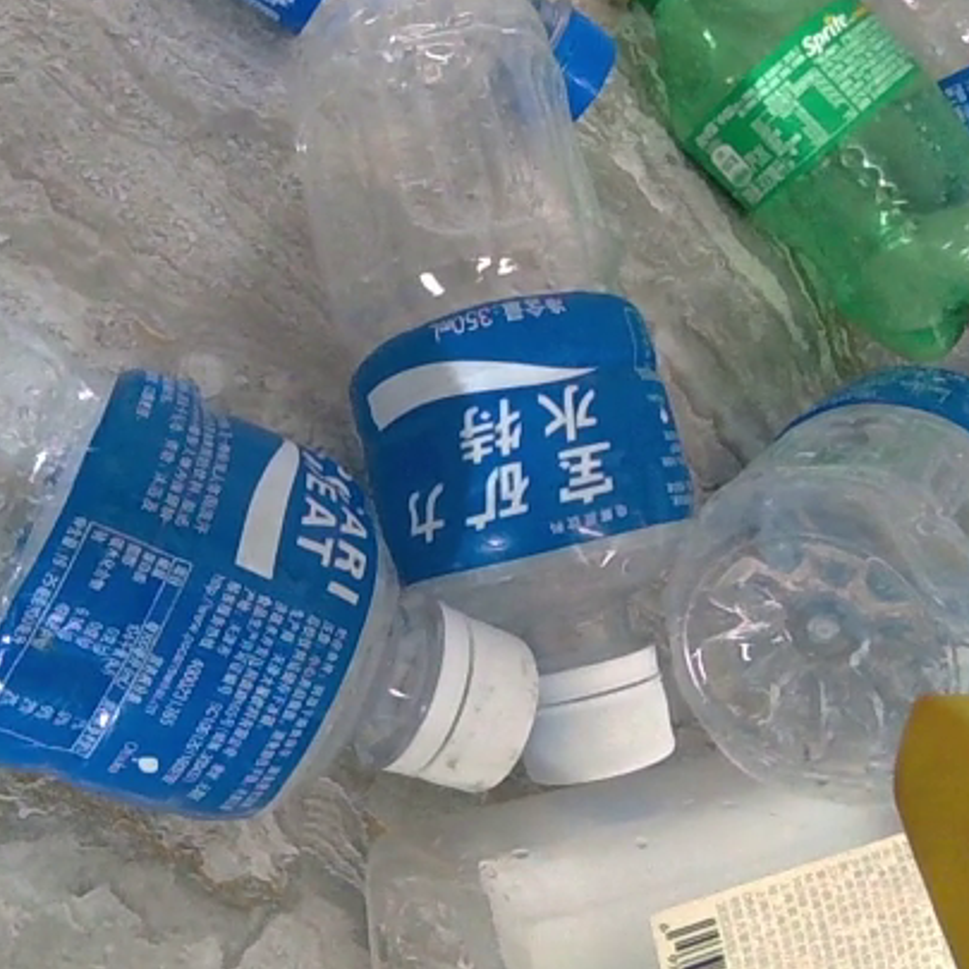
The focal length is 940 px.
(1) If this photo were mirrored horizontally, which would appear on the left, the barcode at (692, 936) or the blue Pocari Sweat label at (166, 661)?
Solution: the barcode
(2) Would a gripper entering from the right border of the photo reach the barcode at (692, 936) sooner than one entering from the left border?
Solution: yes
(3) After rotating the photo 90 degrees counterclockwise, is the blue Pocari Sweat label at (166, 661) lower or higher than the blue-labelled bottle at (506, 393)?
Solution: lower
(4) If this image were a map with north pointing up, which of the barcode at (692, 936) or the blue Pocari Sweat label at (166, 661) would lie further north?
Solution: the blue Pocari Sweat label
